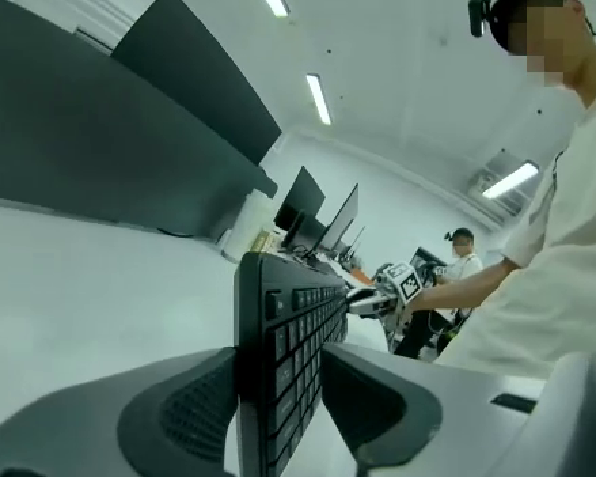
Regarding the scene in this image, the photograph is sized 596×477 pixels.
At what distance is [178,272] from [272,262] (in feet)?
0.909

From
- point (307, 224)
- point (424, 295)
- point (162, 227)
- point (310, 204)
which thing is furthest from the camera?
point (310, 204)

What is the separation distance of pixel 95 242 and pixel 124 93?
232 millimetres

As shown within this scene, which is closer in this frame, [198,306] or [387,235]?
[198,306]

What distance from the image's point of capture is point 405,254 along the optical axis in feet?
12.465

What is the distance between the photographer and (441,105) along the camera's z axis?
2532mm

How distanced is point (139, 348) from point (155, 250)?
0.754 feet

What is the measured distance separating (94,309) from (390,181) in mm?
4641

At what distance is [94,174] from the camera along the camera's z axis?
228mm

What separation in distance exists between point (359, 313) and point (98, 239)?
0.535 meters

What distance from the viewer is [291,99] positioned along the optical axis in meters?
4.010

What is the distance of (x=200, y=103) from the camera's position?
17.28 inches

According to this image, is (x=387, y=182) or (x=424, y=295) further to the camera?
(x=387, y=182)

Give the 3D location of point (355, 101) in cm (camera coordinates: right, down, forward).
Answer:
(110.5, -255.4, 344.7)

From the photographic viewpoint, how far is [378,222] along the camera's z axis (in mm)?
4003

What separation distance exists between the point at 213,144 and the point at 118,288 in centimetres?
33.7

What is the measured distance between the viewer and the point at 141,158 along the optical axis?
0.940ft

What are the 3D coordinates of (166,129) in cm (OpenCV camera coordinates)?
(-22.6, -19.5, 29.6)

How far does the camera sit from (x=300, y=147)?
4.649 m

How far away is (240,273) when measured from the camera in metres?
0.106

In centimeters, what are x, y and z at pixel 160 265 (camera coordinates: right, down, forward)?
(-22.6, 4.4, 29.4)

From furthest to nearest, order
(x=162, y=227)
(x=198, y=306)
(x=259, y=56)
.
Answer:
(x=259, y=56) > (x=162, y=227) > (x=198, y=306)

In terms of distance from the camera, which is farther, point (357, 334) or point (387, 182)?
point (387, 182)
